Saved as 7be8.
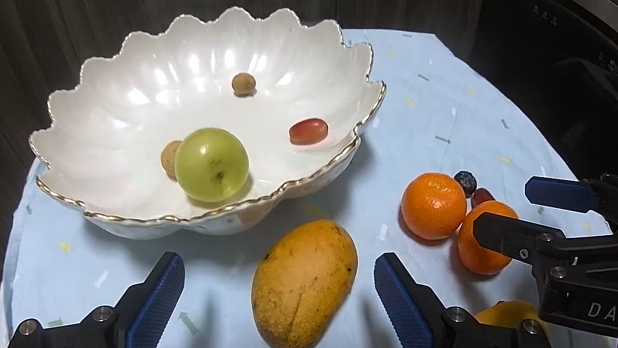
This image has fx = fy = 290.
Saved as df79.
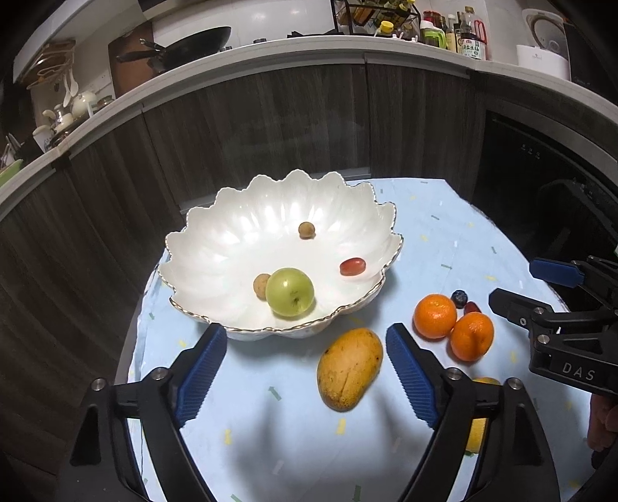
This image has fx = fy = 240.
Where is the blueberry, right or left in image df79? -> right
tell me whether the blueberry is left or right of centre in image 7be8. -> right
